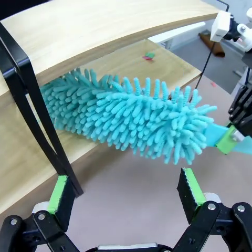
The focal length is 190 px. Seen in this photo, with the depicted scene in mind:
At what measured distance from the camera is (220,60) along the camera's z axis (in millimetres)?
2393

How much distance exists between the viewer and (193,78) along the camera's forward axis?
444mm

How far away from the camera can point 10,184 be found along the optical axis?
259mm

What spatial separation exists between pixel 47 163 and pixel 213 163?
1.399ft

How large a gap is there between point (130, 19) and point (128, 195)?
365 millimetres

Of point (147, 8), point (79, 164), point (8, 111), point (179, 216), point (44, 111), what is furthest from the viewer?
point (79, 164)

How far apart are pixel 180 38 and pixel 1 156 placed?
2.61 meters

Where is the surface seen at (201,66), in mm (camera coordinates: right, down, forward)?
(958, -760, 2217)

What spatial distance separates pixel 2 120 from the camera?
1.090 ft

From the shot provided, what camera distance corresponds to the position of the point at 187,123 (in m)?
0.23

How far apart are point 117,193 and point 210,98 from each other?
18.20 inches

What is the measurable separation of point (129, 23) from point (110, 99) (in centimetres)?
10.1

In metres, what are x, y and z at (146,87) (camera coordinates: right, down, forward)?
(0.028, -0.051, 0.251)

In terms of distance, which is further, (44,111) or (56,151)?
(56,151)

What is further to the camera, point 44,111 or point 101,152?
point 101,152

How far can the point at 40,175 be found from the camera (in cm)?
27.5

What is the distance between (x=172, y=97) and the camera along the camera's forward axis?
0.24 meters

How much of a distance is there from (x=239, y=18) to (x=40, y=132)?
3.24m

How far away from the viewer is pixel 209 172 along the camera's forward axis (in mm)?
473

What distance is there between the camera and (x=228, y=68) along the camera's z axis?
90.59 inches

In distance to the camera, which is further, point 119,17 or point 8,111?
point 8,111

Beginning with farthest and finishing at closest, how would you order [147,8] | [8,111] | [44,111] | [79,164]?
[79,164]
[8,111]
[147,8]
[44,111]

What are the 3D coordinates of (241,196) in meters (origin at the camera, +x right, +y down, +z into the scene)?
(0.320, 0.192, 0.433)
